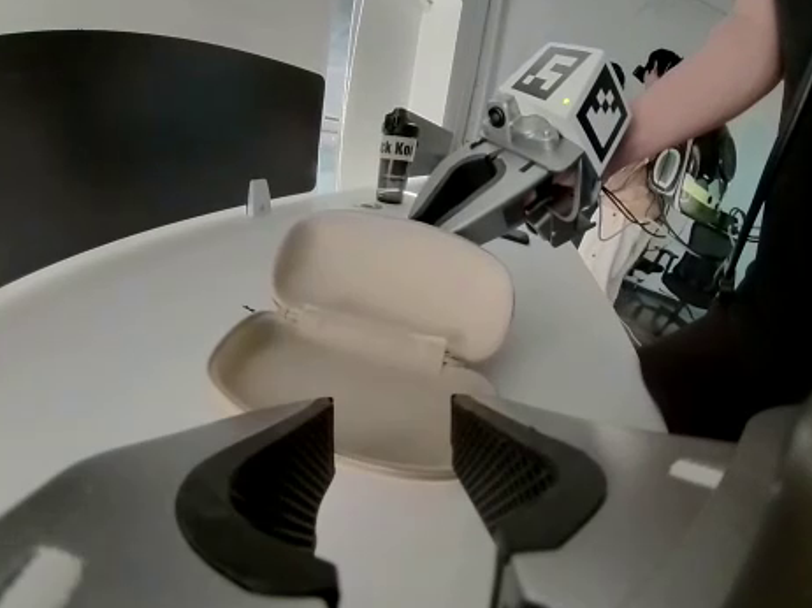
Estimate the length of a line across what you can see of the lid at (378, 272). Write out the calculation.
True span ≈ 18.8 cm
Edge pixels: (282, 244), (513, 312)
Span in the image = sqrt((513 - 282)^2 + (312 - 244)^2) = 241 px
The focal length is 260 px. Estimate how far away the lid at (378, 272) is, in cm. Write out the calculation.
Distance from the camera = focal length * true span / span in the image = 260 * 18.8 / 241 = 20.3 cm
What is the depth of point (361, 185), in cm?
115.1
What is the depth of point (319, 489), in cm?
9.2
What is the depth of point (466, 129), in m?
2.366
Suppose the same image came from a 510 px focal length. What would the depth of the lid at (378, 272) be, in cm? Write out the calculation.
Distance from the camera = focal length * true span / span in the image = 510 * 18.8 / 241 = 39.8 cm
